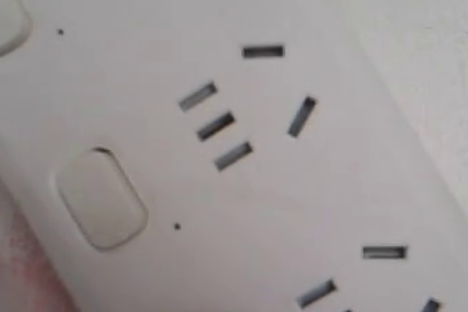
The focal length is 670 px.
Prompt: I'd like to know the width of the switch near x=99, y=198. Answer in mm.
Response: 12 mm

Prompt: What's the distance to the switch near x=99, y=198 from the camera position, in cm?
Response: 12.3 cm

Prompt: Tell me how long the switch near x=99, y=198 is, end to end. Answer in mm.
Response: 18 mm

